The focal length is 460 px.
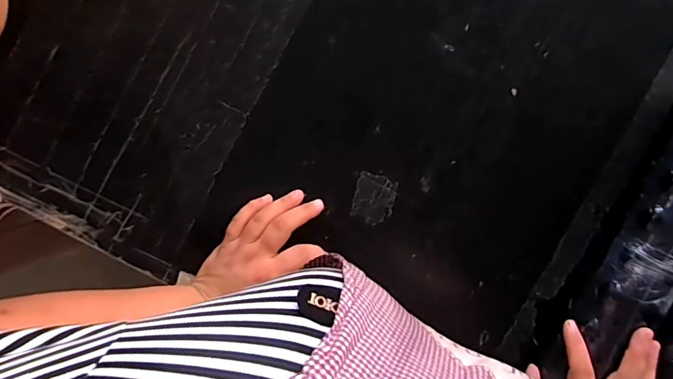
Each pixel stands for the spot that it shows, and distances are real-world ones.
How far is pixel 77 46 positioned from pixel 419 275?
0.429 metres

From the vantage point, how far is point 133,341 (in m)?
0.262

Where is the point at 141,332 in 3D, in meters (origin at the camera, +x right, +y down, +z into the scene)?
(-0.113, 0.082, 0.273)

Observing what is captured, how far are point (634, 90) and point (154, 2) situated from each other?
1.665 ft

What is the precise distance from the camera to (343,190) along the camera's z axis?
485mm

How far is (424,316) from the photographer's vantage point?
502 millimetres

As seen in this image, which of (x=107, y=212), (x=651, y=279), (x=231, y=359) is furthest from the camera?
(x=107, y=212)

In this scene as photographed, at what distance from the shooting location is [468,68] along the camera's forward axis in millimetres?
463

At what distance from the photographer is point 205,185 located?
48.3 centimetres

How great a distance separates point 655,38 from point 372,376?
453mm

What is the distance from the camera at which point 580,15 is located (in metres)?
0.453

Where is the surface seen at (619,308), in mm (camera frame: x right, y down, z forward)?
(275, 114, 440)

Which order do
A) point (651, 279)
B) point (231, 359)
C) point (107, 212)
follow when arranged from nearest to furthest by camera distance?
1. point (231, 359)
2. point (651, 279)
3. point (107, 212)

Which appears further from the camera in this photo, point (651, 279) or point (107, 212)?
point (107, 212)

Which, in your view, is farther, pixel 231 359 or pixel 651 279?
pixel 651 279

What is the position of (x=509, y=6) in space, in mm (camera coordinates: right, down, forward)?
(177, -187, 451)

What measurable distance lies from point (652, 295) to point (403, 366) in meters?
0.291

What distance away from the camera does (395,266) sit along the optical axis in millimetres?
496

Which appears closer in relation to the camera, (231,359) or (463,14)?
(231,359)

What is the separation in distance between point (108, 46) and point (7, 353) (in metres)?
0.316

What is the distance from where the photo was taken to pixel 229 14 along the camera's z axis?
1.521 feet

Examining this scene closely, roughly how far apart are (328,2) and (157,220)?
0.947ft

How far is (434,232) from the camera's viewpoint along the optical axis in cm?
48.9
